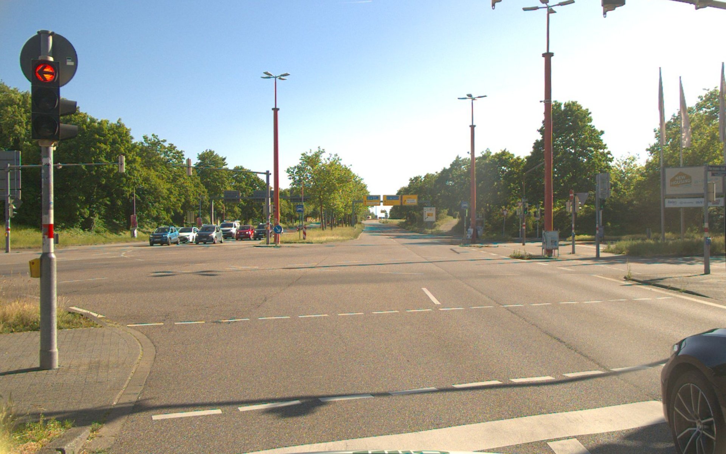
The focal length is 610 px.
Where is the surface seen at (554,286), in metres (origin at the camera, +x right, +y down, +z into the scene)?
(4.82, 1.57, 15.89)

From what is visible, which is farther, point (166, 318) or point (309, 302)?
point (309, 302)

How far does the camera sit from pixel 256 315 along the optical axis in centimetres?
1065

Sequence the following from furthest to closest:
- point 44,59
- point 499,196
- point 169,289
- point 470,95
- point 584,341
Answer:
point 499,196, point 470,95, point 169,289, point 584,341, point 44,59

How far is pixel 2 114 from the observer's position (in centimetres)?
7623

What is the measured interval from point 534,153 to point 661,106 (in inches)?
1390

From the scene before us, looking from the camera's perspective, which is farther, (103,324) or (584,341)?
(103,324)

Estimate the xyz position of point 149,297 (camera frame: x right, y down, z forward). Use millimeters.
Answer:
(-4691, 1515, 13038)

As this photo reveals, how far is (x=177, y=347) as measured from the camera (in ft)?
26.1

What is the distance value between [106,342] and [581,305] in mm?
8755

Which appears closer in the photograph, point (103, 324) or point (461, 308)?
point (103, 324)

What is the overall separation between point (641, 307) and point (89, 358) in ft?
32.3

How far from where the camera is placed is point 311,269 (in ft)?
69.5

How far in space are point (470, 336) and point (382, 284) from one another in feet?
24.7

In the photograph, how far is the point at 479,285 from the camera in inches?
637

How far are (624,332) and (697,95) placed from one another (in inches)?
1395

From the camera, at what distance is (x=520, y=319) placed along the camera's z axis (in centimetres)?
1038

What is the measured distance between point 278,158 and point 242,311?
3770 cm

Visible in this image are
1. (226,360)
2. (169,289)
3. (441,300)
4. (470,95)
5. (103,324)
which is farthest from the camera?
(470,95)

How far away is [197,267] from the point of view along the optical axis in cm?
2207

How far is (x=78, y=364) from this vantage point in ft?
22.4

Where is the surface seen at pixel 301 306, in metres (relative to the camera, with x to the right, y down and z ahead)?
(-1.30, 1.52, 11.73)

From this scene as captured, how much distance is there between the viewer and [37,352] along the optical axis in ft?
24.9
